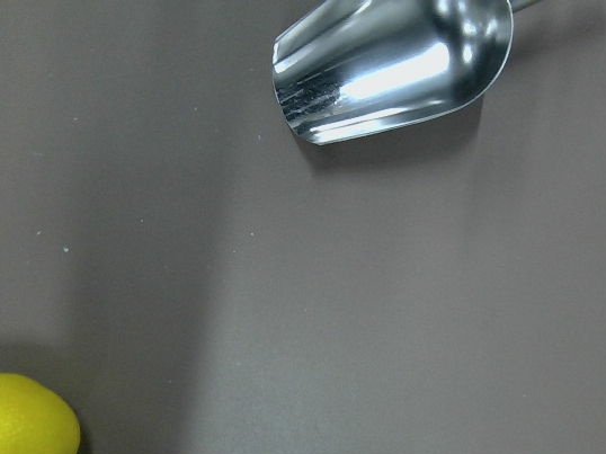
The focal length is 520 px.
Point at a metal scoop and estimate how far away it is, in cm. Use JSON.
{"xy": [364, 67], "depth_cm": 32.0}
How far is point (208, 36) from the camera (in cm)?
33.3
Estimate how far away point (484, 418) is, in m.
0.366
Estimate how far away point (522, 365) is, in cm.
36.5
